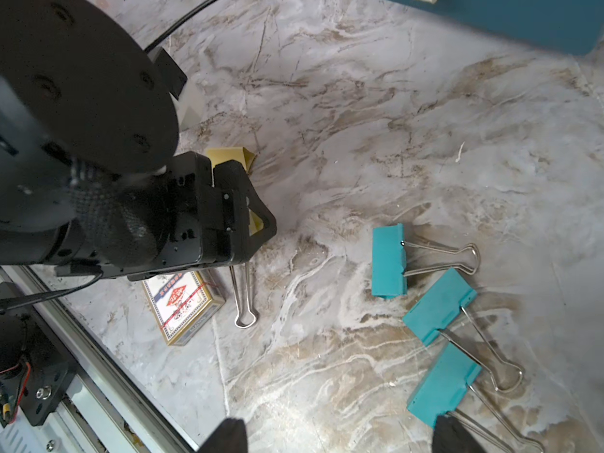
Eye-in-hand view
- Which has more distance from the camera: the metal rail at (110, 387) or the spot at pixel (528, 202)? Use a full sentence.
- Of the pair the spot at pixel (528, 202) and the metal rail at (110, 387), the one farther out is the metal rail at (110, 387).
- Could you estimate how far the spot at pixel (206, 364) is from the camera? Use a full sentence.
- The distance from the camera to the spot at pixel (206, 364) comes out to 303mm.
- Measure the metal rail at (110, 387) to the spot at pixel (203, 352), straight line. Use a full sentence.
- Measured point to point, the metal rail at (110, 387) and the spot at pixel (203, 352) are 116mm apart.
